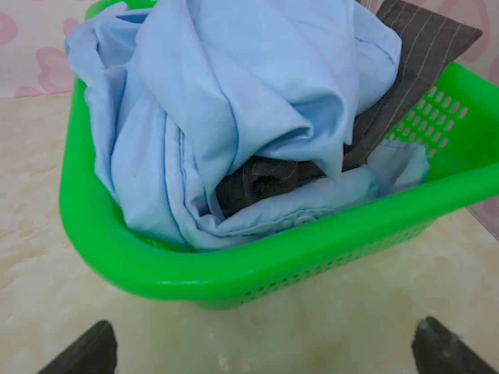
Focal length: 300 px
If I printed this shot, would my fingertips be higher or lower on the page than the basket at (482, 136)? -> lower
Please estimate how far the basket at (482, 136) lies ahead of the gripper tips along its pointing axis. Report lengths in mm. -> 122 mm
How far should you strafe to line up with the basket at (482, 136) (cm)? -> 14.7 cm to the right
